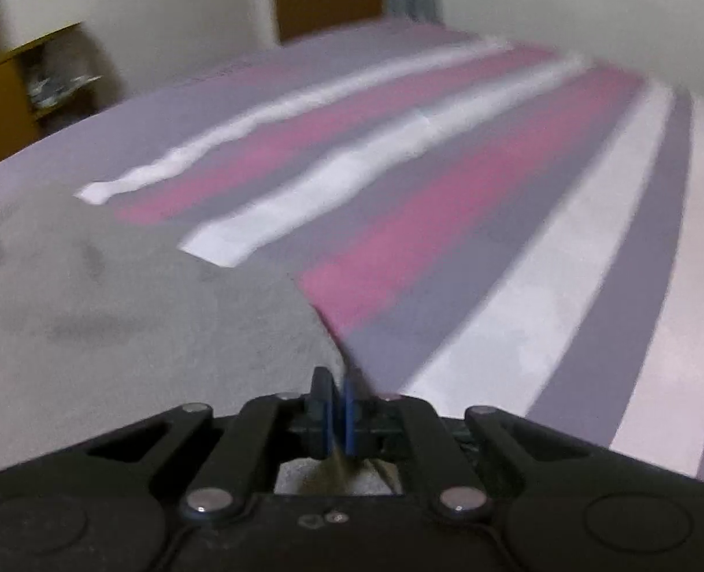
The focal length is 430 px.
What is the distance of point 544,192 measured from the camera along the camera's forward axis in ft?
1.050

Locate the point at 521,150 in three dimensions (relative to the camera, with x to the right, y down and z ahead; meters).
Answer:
(0.166, -0.131, 0.380)

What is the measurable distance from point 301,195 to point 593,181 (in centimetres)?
25.9

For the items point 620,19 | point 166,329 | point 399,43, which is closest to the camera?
point 166,329

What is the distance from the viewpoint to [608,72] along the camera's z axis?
2.175ft

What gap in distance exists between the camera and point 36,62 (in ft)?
4.651

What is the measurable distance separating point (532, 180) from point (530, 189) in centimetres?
1.6

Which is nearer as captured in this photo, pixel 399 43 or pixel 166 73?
pixel 399 43

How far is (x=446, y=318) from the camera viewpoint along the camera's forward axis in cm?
22.5

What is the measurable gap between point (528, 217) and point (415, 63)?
454 mm

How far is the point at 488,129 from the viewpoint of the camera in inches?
16.35

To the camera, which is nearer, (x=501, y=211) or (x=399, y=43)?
(x=501, y=211)

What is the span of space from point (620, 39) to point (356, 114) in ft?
4.940

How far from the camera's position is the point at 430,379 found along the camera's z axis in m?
0.195

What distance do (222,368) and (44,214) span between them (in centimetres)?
28.5

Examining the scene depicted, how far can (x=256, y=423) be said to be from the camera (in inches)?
3.41

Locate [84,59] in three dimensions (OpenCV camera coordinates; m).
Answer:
(-1.357, -1.148, 1.639)

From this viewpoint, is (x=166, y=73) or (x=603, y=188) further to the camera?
(x=166, y=73)

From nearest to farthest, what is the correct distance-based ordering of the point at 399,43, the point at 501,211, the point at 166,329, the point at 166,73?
the point at 166,329, the point at 501,211, the point at 399,43, the point at 166,73

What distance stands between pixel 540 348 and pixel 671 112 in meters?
0.603

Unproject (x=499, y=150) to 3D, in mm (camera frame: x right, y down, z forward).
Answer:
(141, -128, 377)

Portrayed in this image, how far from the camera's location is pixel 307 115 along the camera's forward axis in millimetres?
461

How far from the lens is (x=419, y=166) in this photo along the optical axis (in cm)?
35.6
